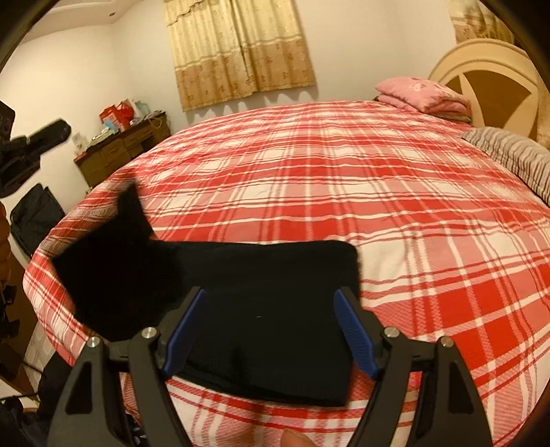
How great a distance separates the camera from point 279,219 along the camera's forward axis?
0.274 meters

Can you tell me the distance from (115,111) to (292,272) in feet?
9.205

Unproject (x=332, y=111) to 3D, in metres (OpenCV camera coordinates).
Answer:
(0.299, -0.572, 0.824)

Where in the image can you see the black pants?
(248, 292)

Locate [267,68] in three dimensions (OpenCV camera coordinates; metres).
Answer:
(-0.009, -1.715, 1.675)

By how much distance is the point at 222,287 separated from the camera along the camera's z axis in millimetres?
179

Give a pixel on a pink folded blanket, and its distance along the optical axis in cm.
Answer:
(423, 95), 65.3 cm

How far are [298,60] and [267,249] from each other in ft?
7.413

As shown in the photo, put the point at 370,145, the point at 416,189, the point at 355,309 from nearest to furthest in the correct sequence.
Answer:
the point at 355,309 < the point at 416,189 < the point at 370,145

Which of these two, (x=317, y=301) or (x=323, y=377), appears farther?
(x=317, y=301)

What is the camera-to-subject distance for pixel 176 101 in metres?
2.087

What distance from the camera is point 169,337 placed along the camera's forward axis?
68 millimetres

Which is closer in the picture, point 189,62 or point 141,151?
point 189,62

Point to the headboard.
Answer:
(488, 72)

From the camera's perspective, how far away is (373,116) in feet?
2.267

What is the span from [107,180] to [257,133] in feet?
2.091

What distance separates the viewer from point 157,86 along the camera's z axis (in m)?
1.936

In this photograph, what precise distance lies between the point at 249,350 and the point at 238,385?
28 millimetres

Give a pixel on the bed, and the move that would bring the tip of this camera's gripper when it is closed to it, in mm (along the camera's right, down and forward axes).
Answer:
(344,179), offset (127, -131, 203)

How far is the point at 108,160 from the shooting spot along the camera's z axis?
58.75 inches

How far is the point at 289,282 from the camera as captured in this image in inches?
6.66
